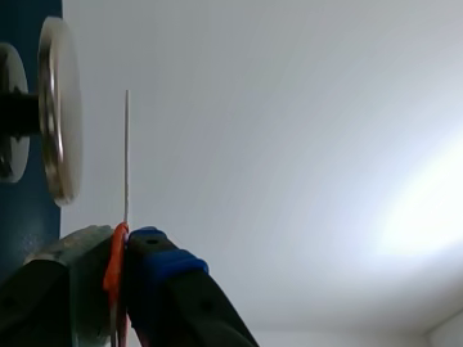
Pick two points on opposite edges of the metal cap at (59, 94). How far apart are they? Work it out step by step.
Actual size ~ 4.7 cm
Edge pixels: (55, 16), (65, 205)
Apparent size = sqrt((65 - 55)**2 + (205 - 16)**2) = 189 px
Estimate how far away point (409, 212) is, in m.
1.63
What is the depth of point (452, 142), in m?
1.33
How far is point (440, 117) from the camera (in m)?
1.25
